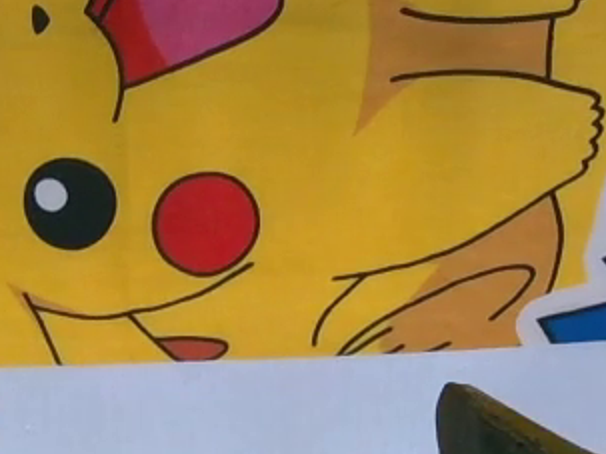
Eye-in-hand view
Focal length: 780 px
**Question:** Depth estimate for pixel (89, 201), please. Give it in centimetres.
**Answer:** I'd say 24.0 cm.

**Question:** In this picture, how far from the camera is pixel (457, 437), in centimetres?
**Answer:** About 14.0 cm.

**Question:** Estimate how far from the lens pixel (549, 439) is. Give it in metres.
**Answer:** 0.114 m.

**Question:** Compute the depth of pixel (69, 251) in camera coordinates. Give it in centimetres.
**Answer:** Looks like 24.5 cm.

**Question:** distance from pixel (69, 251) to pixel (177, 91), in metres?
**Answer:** It comes to 0.062 m.

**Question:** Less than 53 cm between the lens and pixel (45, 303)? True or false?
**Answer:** True.

